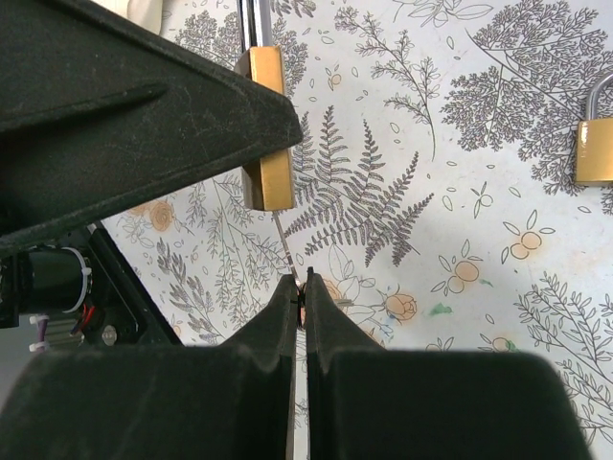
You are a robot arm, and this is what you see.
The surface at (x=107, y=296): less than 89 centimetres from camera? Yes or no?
yes

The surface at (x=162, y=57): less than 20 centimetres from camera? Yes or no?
yes

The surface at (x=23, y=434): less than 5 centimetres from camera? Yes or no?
yes

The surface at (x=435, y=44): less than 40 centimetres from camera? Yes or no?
yes

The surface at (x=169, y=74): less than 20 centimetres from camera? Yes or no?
yes

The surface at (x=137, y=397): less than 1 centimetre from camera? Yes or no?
no

